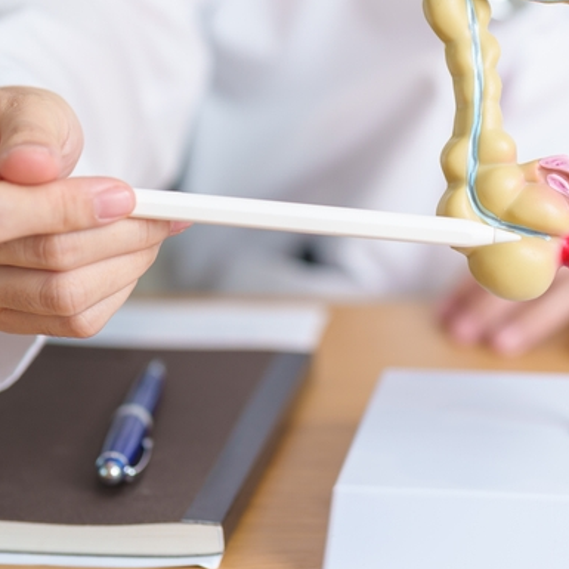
Input: Estimate the camera's range to the white pointer stick. Report lengths in cm. No need to be exact.
Output: 53 cm
